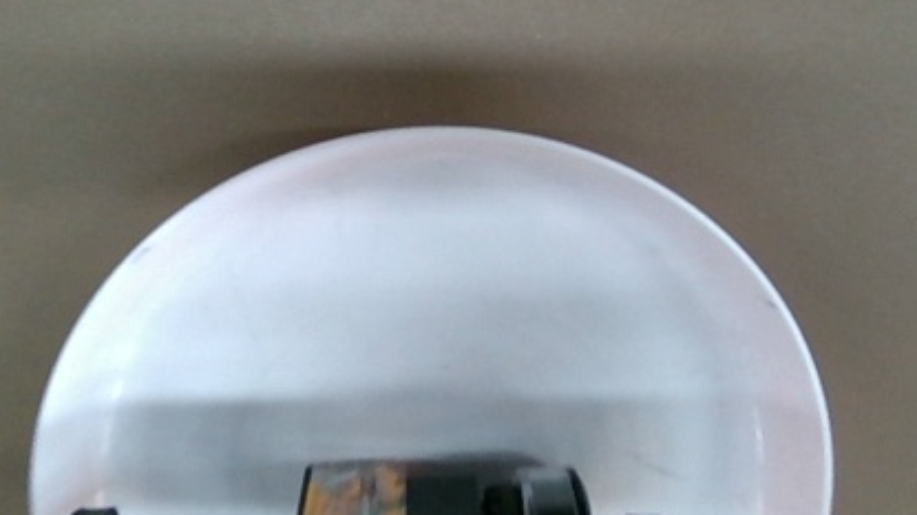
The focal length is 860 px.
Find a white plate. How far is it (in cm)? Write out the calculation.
Location: (403, 292)
Endpoints: (36, 439), (827, 439)
Size in the image = 827 - 36 = 791 px
Actual size ≈ 17.9 cm
Distance from the camera = focal length × actual size / size in the image = 860 × 17.9 / 791 = 19.5 cm
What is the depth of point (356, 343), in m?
0.205
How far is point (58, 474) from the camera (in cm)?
19.4
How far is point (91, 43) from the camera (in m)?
0.187
